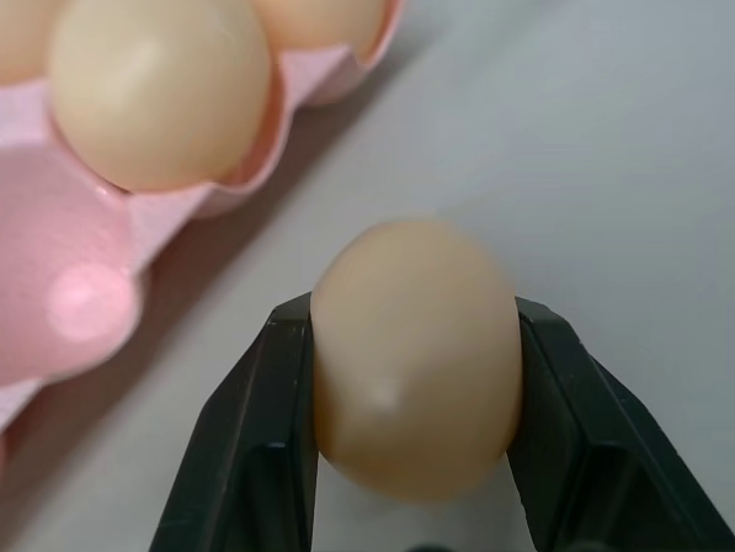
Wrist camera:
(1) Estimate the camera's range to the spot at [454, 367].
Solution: The spot at [454, 367] sits about 7.0 cm away.
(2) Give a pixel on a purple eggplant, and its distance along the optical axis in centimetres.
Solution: I don't see the purple eggplant anywhere in the frame.
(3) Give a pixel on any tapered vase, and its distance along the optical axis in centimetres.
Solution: This photo doesn't show any tapered vase.
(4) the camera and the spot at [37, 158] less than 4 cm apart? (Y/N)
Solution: N
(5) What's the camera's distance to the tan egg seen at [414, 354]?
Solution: I'd say 6.9 cm.
